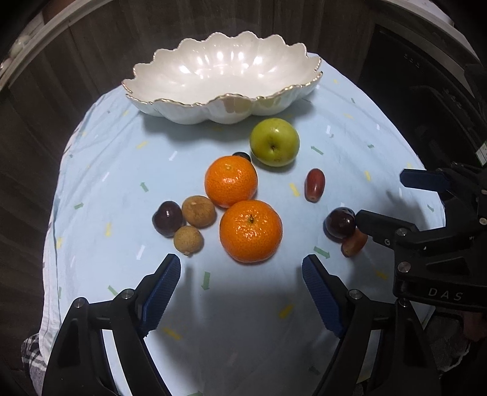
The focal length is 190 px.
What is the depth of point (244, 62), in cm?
27.8
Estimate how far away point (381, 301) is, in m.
0.120
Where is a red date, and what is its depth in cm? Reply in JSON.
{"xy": [315, 179], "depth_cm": 16.1}
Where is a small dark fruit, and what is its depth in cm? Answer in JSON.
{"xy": [168, 219], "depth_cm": 14.5}
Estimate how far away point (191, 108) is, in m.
0.155
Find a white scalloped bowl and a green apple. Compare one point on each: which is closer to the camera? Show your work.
White scalloped bowl: pixel (220, 79), depth ≈ 26.9 cm
Green apple: pixel (274, 140), depth ≈ 15.6 cm
Depths: 15.6 < 26.9
Closer to the camera: green apple
